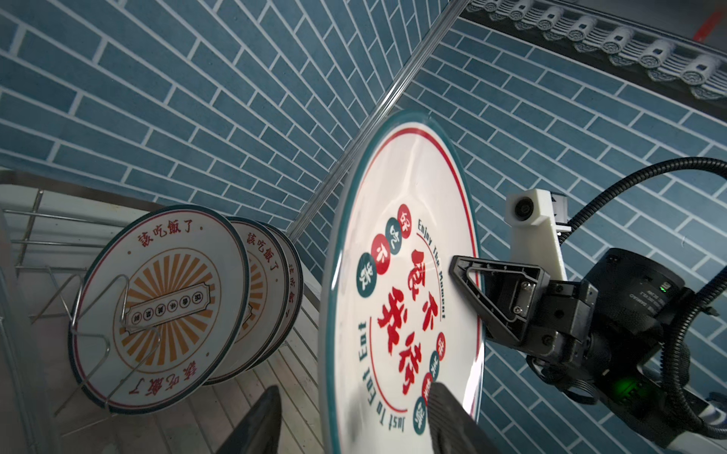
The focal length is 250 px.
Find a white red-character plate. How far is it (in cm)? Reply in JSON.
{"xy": [178, 251], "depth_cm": 26.8}
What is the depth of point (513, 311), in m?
0.212
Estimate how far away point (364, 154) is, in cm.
9.0
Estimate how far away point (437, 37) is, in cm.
76.6
